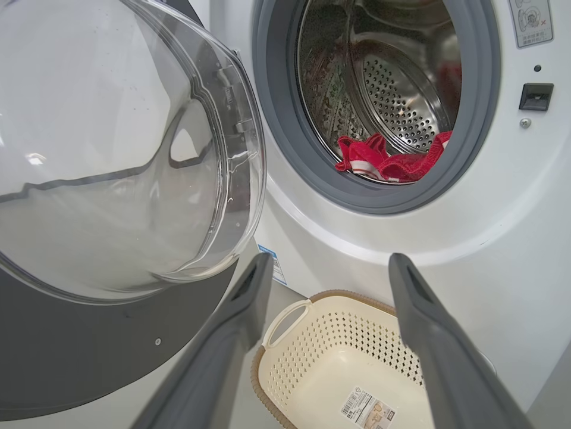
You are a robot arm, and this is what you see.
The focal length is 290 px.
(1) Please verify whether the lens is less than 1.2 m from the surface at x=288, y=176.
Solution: Yes.
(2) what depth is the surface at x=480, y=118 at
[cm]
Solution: 27.1 cm.
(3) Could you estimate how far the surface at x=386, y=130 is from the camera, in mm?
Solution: 780 mm.
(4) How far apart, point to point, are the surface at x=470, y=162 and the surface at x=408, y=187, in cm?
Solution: 8.1 cm.
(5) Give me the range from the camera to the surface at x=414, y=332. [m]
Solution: 0.077 m.
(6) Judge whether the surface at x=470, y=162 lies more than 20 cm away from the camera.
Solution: Yes.
